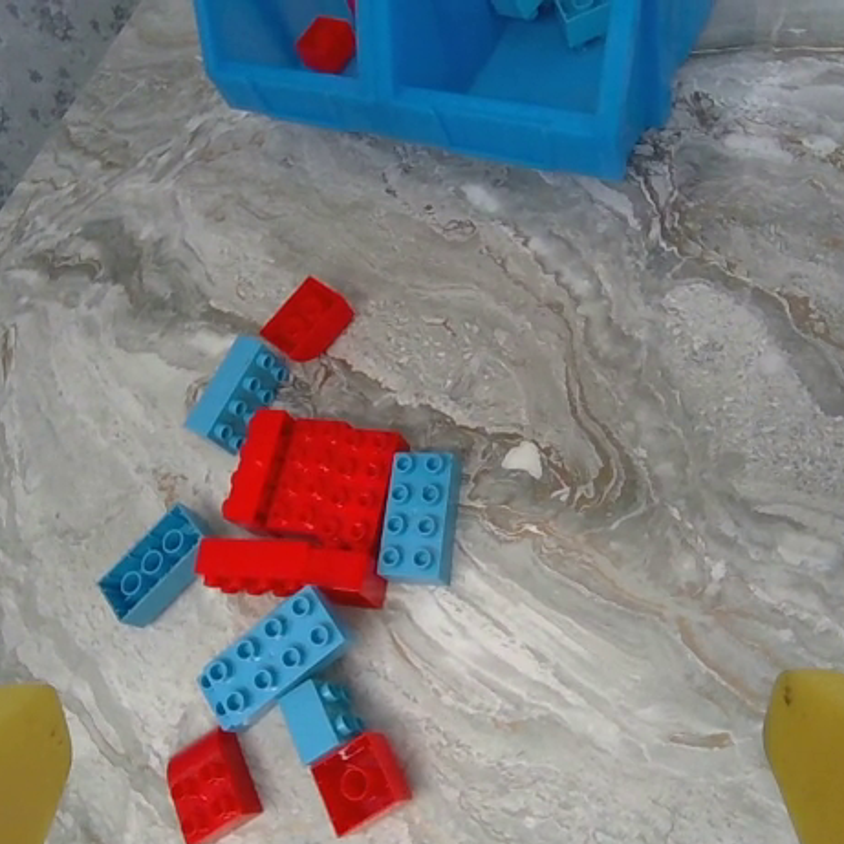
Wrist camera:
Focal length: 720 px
### To be horizontally centred in the wrist-camera photo, does the light blue lego at (249, 376) need to move right or left?
right

### Does the blue brick at (299, 639) come in narrower than 5.1 centimetres? (yes/no)
Yes

### For moving the blue brick at (299, 639) to the light blue lego at (249, 376), state the direction in the image: up or down.
up

